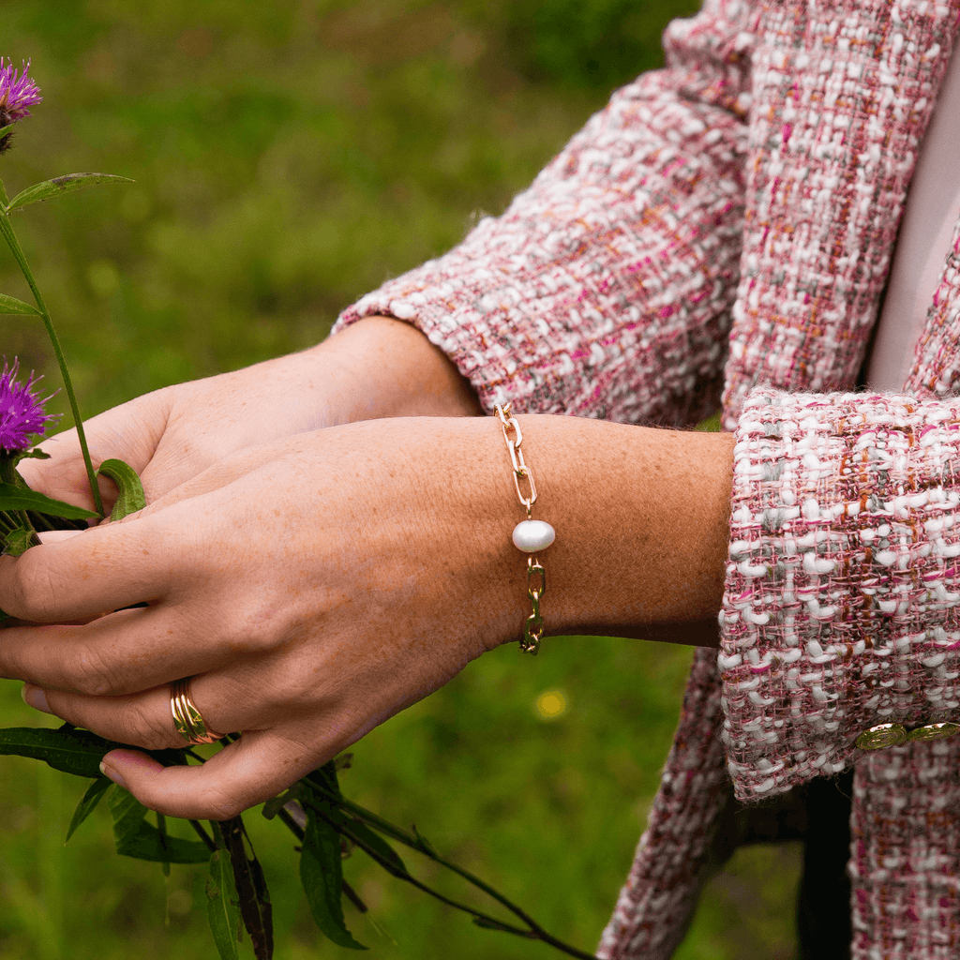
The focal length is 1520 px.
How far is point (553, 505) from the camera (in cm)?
37.6
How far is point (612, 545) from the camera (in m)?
0.381
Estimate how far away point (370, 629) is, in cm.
37.2
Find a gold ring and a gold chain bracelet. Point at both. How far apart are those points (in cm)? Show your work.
Gold ring: at (188, 714), depth ≈ 37.9 cm
Gold chain bracelet: at (528, 530), depth ≈ 37.0 cm
Gap across the image ≈ 9.6 cm
Depth gap = 37.9 - 37.0 = 0.9 cm
Distance = √(gap across the image² + depth gap²) = √(9.6² + 0.9²) = 9.6 cm
